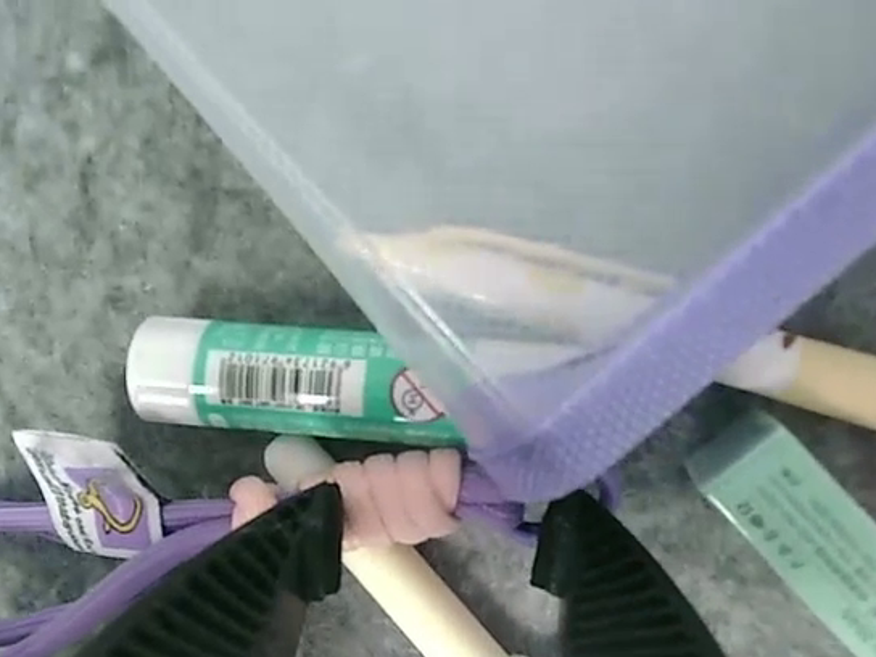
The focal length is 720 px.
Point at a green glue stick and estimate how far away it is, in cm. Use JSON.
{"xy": [289, 382], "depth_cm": 12.6}
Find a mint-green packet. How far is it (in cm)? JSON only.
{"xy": [797, 517], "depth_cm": 11.4}
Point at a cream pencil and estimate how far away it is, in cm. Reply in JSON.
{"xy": [440, 620], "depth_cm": 13.7}
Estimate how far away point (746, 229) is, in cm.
12.3
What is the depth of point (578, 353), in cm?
13.0
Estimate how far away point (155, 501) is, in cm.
13.3
